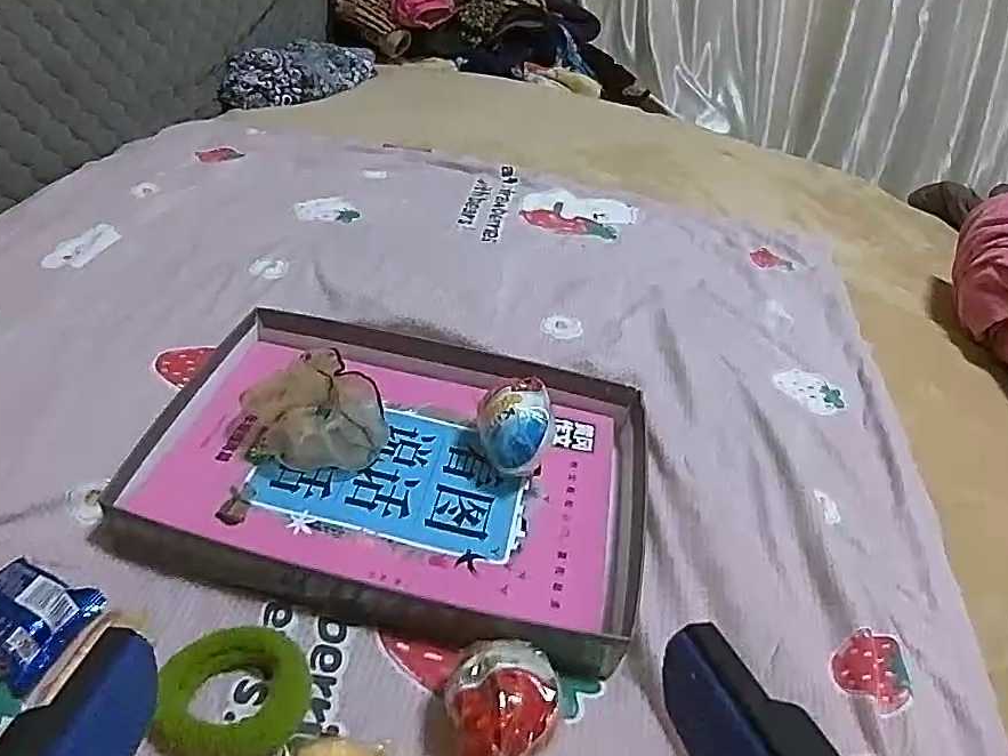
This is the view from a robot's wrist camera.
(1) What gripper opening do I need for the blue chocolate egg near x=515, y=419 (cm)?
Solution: 4.7
